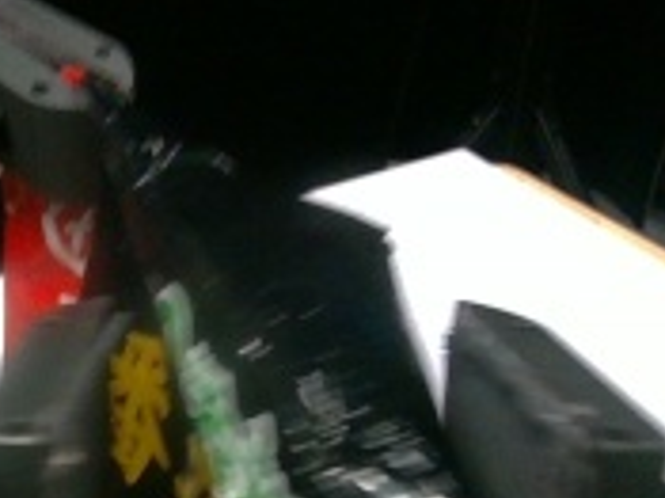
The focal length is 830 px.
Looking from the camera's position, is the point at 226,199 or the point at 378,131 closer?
the point at 226,199

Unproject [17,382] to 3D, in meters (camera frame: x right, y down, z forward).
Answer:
(-0.031, 0.013, 0.078)

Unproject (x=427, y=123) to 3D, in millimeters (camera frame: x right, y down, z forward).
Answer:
(171, -234, 1648)

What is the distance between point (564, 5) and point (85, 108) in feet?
5.04

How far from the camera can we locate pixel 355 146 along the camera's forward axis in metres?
1.56

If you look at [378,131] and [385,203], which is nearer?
[385,203]

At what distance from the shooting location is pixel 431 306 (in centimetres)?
53.5

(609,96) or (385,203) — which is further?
(609,96)

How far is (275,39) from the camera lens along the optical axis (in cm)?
135.1

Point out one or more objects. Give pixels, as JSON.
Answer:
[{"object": "shiny packet", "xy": [229, 446]}]

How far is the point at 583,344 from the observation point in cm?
50.8

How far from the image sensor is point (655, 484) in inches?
2.90

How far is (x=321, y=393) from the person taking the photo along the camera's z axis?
0.10 m

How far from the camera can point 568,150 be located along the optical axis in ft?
5.59

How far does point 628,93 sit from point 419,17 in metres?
0.40

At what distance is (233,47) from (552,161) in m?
0.69

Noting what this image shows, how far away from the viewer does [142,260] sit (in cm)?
12.1

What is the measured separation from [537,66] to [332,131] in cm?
39.0
